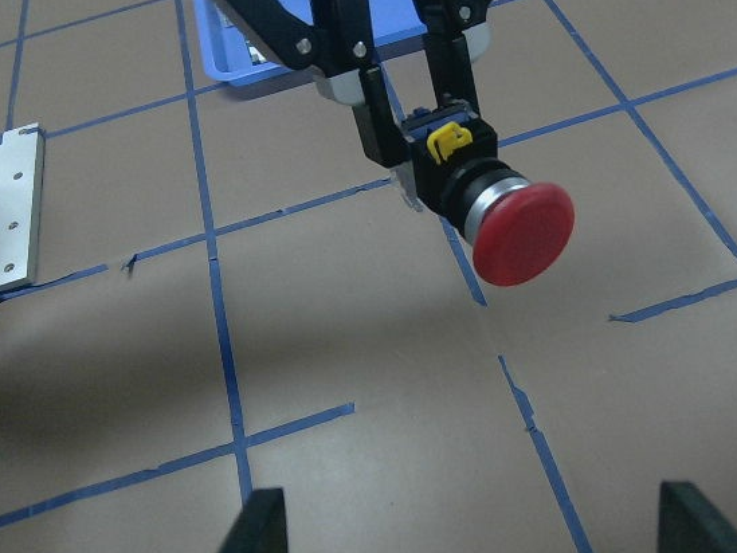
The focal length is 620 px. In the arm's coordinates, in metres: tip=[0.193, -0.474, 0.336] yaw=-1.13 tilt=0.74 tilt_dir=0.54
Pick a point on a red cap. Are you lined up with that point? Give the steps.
Red cap: at (521, 230)
Spot straight below the gripper: below the picture
Error right in the picture ≈ 0.024 m
Error up in the picture ≈ 0.102 m
Picture right, in the arm's axes = (cos(yaw), sin(yaw)) = (cos(-1.13), sin(-1.13)) = (0.427, -0.904)
Picture up, in the arm's axes = (-sin(yaw), cos(yaw)) = (0.904, 0.427)
Move = error right × picture right + error up × picture up = 0.024 × (0.427, -0.904) + 0.102 × (0.904, 0.427) = (0.102, 0.022) m
New position = tip + move = (0.193, -0.474) + (0.102, 0.022) = (0.295, -0.452) m
Length of the move = √(0.102² + 0.022²) = 0.104 m
Lined up (within 0.02 m)? 0.104 ≥ 0.02, so no
